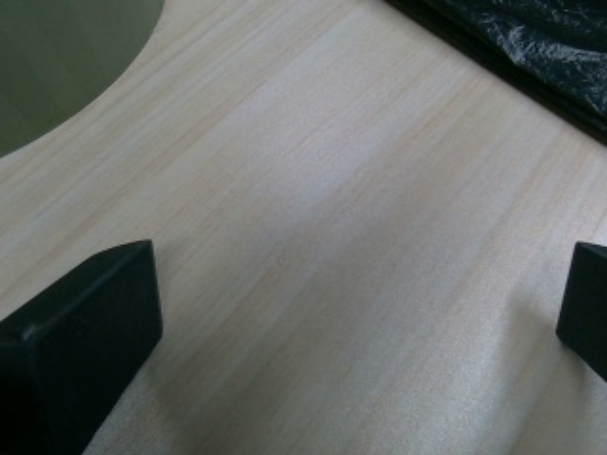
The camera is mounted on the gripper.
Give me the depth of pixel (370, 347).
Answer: ~3.7 inches
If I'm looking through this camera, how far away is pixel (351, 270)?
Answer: ~4.1 inches
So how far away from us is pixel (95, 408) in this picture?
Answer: ~2.7 inches
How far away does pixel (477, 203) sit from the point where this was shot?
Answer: ~4.3 inches
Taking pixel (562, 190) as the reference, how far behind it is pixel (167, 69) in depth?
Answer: ~1.0 inches
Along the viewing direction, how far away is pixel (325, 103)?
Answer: ~5.1 inches
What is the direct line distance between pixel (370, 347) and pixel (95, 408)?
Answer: ~2.2 inches
